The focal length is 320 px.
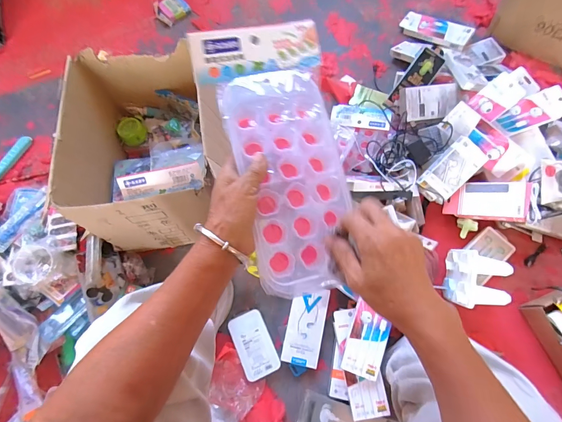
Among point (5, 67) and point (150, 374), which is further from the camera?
point (5, 67)

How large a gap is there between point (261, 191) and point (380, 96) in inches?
28.26

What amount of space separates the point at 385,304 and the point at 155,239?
0.599 metres

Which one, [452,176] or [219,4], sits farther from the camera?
[219,4]

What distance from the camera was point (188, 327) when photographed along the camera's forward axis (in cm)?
28.4

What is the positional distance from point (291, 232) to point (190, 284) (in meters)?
0.114

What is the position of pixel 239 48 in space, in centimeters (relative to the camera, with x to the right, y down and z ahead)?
(-4.9, -18.8, 36.5)

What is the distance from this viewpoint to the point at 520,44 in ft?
3.080

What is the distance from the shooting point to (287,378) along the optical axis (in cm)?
70.1

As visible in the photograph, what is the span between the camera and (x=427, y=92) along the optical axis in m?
0.793

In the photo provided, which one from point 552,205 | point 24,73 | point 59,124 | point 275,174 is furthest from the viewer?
point 24,73

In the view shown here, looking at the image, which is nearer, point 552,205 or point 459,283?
point 459,283

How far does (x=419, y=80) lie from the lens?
0.819 metres

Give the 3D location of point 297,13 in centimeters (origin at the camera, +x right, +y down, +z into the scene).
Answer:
(5.7, -67.4, 107.5)

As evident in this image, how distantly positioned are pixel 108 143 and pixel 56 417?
2.244 feet

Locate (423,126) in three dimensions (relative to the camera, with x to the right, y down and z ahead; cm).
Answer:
(36.6, -21.7, 80.9)

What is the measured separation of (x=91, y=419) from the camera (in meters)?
0.235

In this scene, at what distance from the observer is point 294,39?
1.242 ft

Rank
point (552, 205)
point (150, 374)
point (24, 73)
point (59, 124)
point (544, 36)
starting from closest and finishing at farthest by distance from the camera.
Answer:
point (150, 374) → point (59, 124) → point (552, 205) → point (544, 36) → point (24, 73)

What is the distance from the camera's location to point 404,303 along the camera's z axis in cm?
26.7

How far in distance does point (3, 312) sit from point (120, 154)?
1.416 ft

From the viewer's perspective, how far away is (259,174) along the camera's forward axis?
326 mm

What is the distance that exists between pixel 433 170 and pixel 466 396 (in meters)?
0.599
